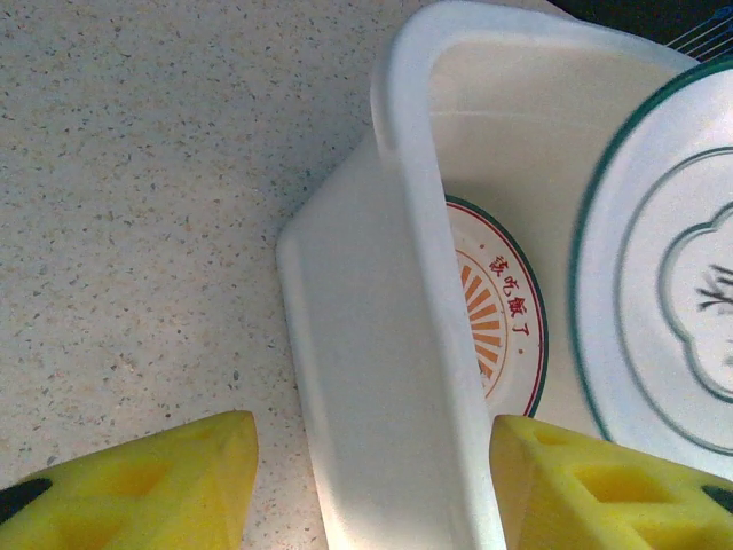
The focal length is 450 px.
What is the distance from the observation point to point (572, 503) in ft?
0.191

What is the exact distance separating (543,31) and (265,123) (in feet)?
0.620

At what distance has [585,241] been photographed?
0.476ft

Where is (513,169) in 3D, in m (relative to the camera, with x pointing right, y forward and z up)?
(0.096, 0.289, 0.068)

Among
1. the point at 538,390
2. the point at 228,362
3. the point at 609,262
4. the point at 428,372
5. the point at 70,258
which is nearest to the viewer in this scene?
the point at 428,372

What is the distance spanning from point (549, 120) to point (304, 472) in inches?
9.65

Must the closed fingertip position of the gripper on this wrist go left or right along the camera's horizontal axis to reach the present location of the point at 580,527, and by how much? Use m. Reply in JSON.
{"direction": "right", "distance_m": 0.026}

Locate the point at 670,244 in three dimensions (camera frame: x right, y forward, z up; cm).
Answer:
(11.1, 16.1, 1.1)

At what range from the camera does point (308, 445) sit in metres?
0.266

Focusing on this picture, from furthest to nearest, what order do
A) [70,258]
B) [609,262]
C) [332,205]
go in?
1. [70,258]
2. [332,205]
3. [609,262]

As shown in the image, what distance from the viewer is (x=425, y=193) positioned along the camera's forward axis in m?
0.123

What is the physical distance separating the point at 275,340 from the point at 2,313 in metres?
0.137

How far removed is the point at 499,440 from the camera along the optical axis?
8.7 cm

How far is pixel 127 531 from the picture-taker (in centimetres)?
5.3

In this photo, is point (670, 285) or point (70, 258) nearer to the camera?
point (670, 285)

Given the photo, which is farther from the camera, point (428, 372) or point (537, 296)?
point (537, 296)

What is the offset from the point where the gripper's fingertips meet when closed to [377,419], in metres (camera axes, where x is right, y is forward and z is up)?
(0.003, 0.088, -0.025)

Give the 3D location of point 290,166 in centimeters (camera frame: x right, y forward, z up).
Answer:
(-5.1, 30.0, 7.2)

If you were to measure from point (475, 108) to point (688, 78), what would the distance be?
3.07 inches

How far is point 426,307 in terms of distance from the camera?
0.121m

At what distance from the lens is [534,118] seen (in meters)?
0.226

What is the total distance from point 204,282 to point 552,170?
0.229 m

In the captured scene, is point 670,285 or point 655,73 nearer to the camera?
point 670,285

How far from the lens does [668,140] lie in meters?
0.154

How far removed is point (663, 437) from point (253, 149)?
26.2 centimetres

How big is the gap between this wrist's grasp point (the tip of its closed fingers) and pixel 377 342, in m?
0.081

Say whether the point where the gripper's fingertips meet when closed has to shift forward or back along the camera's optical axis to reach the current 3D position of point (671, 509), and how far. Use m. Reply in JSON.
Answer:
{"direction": "back", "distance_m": 0.036}
